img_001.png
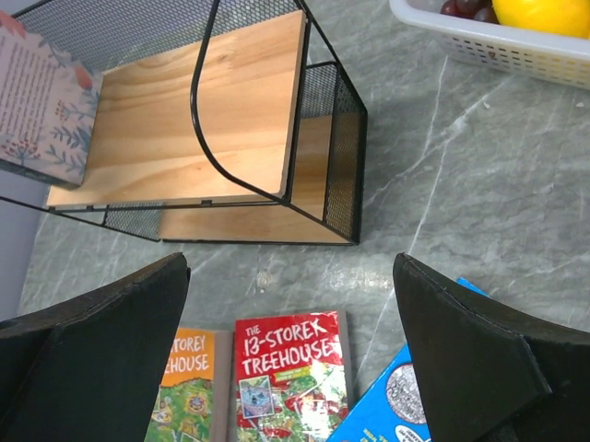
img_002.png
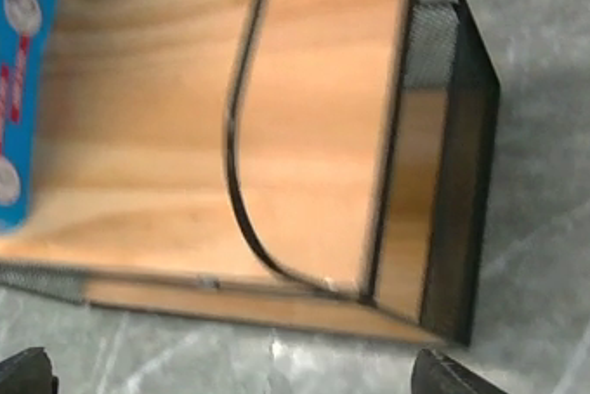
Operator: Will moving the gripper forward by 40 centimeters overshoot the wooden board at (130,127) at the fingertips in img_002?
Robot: Yes.
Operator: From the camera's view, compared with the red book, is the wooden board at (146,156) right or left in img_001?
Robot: Left.
